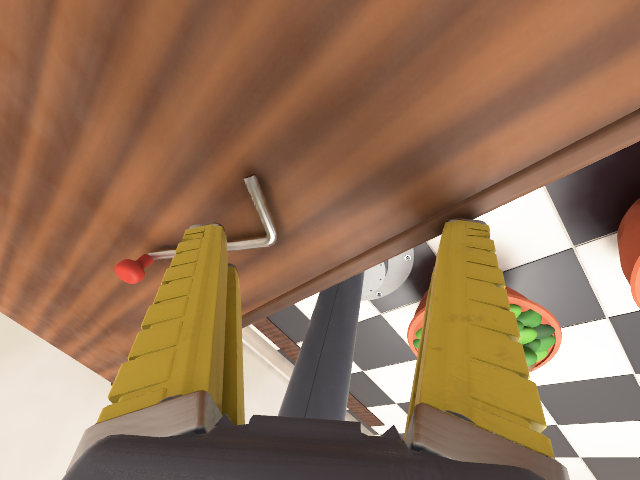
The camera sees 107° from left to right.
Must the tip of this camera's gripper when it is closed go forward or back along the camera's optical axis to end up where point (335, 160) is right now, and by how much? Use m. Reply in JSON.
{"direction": "back", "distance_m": 0.018}

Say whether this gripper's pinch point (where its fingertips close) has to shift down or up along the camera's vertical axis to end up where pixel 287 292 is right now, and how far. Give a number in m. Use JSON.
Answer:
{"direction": "down", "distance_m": 0.035}

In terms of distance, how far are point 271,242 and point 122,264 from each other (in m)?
0.117

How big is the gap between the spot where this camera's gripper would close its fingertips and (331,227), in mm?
15

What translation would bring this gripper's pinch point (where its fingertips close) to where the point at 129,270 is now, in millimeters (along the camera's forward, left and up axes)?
(31, 148, -16)

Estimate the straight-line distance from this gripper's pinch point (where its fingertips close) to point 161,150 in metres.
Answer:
0.124

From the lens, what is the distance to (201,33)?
0.112 metres

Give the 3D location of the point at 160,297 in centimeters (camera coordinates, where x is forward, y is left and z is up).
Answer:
(8.7, 5.8, -2.1)

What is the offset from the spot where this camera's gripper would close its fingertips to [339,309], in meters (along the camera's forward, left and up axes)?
(0.571, -0.052, -0.202)

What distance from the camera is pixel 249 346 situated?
1.563 metres

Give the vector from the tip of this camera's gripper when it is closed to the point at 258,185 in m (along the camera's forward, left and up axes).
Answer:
(-0.004, 0.043, 0.039)

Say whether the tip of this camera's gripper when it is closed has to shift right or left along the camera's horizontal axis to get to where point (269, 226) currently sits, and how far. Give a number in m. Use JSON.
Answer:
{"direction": "left", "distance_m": 0.039}

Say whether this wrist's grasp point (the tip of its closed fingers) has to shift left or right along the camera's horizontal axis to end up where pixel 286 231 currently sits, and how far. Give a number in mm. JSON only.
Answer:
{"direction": "left", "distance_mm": 29}

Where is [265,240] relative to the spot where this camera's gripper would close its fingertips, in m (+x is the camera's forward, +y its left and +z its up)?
(0.014, 0.043, 0.006)

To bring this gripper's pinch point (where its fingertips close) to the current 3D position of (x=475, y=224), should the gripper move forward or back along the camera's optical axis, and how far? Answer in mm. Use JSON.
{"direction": "back", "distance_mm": 29}

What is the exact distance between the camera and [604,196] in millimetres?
752

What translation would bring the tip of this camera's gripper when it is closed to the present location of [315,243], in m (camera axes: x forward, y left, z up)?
(0.014, 0.009, 0.004)

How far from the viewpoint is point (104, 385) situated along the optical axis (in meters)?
1.005

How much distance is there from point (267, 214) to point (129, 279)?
4.93 inches
